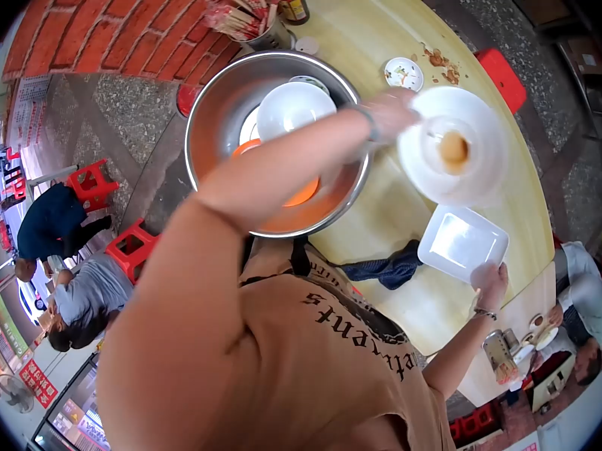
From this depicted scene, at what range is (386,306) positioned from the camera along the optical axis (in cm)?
67.8

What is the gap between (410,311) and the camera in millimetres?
671

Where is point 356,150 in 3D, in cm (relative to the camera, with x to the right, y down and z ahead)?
(6.2, -8.5, 24.5)

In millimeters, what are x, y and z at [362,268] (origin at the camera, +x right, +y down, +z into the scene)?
(169, 118, 611)

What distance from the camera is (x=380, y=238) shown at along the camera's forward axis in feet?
1.90

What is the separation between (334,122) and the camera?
0.23 metres

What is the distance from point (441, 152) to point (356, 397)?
1.090 feet

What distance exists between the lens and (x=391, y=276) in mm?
590

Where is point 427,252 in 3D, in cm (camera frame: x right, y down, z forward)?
(24.2, 5.1, 39.6)

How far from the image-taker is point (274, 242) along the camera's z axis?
1.934 ft

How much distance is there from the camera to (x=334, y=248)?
2.022ft

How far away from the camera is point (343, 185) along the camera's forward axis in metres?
0.48

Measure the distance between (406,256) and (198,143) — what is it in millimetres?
617

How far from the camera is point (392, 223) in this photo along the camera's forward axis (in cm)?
55.4
